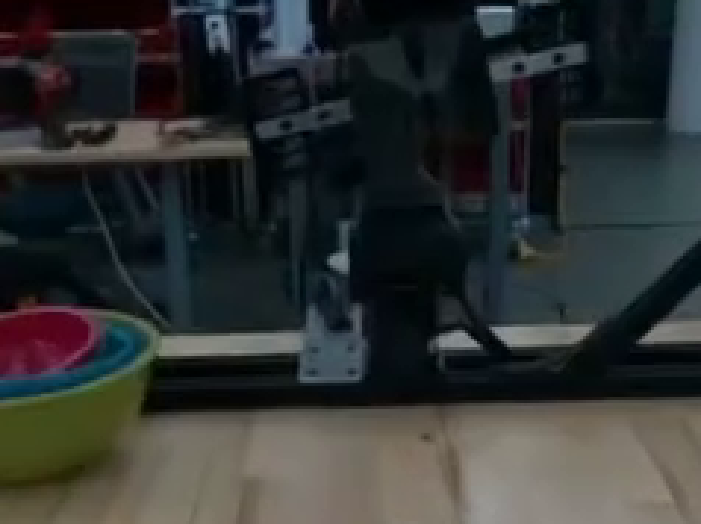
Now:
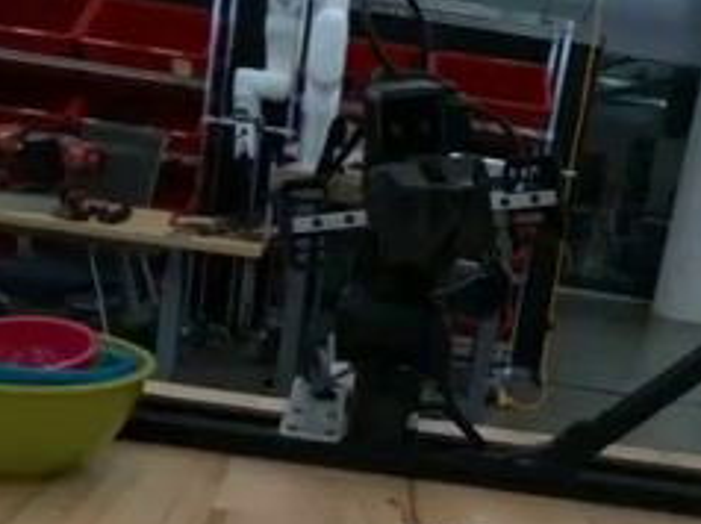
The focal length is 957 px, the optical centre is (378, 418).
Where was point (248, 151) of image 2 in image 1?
[223, 46]
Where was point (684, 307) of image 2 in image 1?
[699, 120]
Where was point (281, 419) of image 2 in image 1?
[298, 363]
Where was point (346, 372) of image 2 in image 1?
[356, 305]
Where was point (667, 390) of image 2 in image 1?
[693, 271]
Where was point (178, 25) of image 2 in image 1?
out of view
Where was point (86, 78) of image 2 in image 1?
out of view
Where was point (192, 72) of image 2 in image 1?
out of view
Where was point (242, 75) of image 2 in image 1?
out of view
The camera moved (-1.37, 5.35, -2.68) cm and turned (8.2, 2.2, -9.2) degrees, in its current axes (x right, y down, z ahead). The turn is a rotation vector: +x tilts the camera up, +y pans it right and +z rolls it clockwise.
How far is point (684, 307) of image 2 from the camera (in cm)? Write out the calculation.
In image 1: (699, 120)
Lens distortion: small
Corrected for the turn = (699, 120) rotated by (-8.2, -2.2, 9.2) degrees = (681, 316)
Disparity in y = 316 - 307 = 9 px, too small to triangulate
Depth: about 518.4 cm
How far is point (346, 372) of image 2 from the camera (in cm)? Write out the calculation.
In image 1: (356, 305)
Lens distortion: small
Corrected for the turn = (356, 305) rotated by (-8.2, -2.2, 9.2) degrees = (327, 437)
Disparity in y = 437 - 372 = 65 px
Pixels from centre = 437 - 418 = 19 px
Depth = (focal length * move down - pixels from centre * move ahead) / disparity = (957 * 5.35 - 19 * (-2.68)) / 65 = (5119.95 - (-50.92)) / 65 = 5170.87 / 65 = 79.6 cm
